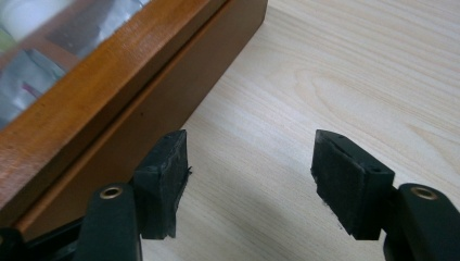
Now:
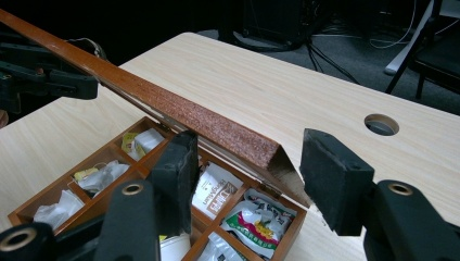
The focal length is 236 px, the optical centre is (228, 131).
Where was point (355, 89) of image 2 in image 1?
out of view
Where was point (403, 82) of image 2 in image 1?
out of view
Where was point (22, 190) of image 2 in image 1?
out of view
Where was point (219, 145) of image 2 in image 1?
moved
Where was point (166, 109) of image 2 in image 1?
moved
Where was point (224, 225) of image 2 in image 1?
out of view
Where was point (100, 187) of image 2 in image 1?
out of view
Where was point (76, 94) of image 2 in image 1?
moved
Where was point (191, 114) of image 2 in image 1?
moved
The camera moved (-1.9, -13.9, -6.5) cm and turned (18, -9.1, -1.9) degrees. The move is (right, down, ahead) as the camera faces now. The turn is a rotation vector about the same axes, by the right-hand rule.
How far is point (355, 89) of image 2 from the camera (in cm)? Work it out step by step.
Match in image 1: out of view, so can't triangulate
Estimated depth ~ 43.2 cm
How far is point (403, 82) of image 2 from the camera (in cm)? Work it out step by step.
Match in image 1: out of view, so can't triangulate
Estimated depth ~ 144.0 cm
